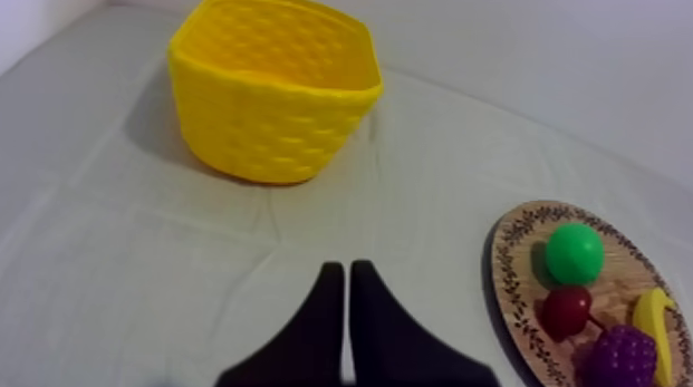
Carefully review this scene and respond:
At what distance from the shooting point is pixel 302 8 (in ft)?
1.600

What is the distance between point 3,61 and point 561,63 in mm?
839

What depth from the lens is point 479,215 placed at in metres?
0.474

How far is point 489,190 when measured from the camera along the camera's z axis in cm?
52.0

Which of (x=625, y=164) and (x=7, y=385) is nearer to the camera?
(x=7, y=385)

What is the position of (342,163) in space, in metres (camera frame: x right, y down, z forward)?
(-0.005, -0.033, 0.476)

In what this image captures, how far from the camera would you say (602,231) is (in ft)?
1.682

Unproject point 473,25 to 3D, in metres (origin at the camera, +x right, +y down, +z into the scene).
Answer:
(0.202, -0.268, 0.629)

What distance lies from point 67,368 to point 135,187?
0.590 ft

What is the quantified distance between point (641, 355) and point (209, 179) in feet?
1.415

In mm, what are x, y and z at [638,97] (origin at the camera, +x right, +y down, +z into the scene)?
(550, -182, 662)

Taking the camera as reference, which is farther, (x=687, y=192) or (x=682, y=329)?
(x=687, y=192)

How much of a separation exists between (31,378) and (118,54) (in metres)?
0.446

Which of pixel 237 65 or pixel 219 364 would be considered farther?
pixel 237 65

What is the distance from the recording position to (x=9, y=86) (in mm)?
400

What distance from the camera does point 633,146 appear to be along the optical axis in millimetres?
729

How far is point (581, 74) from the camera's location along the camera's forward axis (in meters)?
0.655

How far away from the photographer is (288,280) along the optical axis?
33.8cm

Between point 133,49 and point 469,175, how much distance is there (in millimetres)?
486

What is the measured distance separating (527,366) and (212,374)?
259 millimetres

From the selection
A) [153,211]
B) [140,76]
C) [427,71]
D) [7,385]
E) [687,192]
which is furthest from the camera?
[687,192]

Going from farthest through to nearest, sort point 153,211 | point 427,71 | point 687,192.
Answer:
point 687,192
point 427,71
point 153,211

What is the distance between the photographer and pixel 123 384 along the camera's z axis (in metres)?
0.232
